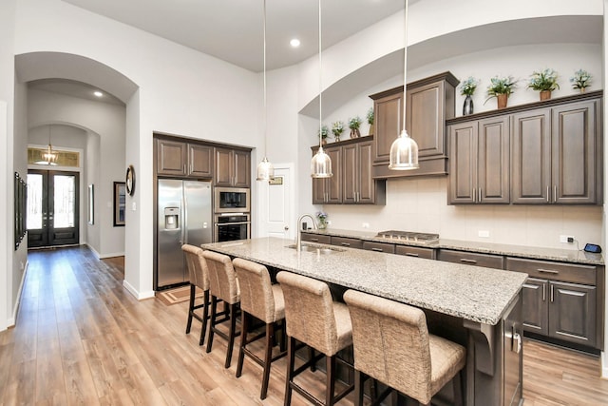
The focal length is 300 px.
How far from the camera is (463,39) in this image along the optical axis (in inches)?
139

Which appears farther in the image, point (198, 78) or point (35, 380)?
point (198, 78)

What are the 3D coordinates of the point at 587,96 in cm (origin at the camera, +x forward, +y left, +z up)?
(274, -262, 98)

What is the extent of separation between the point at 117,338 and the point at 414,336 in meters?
3.12

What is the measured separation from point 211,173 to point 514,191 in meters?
4.46

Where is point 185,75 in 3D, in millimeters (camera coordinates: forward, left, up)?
(4812, 1921, 2068)

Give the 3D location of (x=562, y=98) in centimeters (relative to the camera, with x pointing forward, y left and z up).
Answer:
(285, -249, 100)

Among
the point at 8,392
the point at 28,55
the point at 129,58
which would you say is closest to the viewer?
the point at 8,392

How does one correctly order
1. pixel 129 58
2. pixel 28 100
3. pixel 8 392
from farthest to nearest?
1. pixel 28 100
2. pixel 129 58
3. pixel 8 392

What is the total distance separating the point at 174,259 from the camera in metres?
4.77

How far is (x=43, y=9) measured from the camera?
3555 millimetres

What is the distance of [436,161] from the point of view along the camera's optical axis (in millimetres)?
3691

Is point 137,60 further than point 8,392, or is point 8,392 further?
point 137,60

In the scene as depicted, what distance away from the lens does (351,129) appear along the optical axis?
5.05m

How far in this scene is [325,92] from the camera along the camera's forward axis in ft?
16.3

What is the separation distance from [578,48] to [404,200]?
2473 mm

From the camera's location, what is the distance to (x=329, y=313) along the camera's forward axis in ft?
5.57

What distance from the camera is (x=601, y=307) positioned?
252 cm

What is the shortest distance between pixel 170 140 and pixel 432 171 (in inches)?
155

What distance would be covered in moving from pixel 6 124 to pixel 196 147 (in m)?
2.31

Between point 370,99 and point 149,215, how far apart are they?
155 inches

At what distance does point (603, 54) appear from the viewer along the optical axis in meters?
2.52

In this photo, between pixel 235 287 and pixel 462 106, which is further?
pixel 462 106
